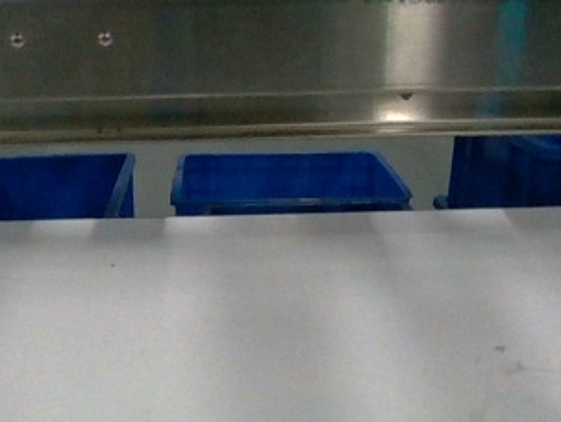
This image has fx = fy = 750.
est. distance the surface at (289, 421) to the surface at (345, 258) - 6.8 inches
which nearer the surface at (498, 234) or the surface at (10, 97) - The surface at (10, 97)
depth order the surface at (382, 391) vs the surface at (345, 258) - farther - The surface at (345, 258)
